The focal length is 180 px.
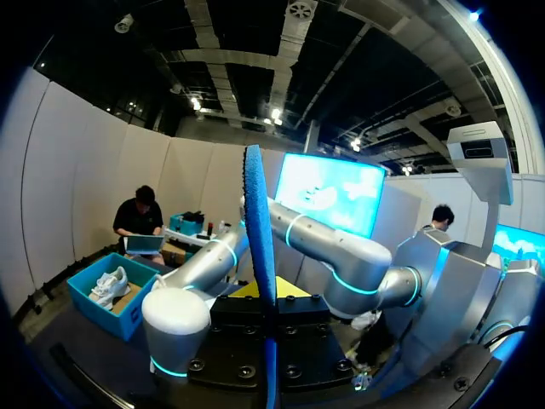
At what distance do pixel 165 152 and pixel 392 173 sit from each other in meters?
7.795

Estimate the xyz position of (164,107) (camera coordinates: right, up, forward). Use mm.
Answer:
(-3830, 3631, 4910)

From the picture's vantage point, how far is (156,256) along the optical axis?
1.466m

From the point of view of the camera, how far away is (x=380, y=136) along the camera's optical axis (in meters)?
4.934

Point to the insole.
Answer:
[260,239]

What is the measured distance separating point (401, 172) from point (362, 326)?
660.7 centimetres

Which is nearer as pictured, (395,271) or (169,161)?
(395,271)

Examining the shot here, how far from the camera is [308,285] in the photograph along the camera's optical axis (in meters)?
2.227

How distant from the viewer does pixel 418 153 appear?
15.056 feet

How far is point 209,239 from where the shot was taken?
1.920 m

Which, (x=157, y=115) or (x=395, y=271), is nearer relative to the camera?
(x=395, y=271)

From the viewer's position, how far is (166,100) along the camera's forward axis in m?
4.859

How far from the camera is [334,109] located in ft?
14.788

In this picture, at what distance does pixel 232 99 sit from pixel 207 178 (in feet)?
13.083

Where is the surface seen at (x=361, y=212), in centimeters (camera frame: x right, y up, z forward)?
(79.2, -3.5, 144.2)

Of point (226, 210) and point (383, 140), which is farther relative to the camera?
point (383, 140)

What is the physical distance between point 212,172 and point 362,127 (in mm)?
5005

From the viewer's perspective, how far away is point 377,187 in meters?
1.346
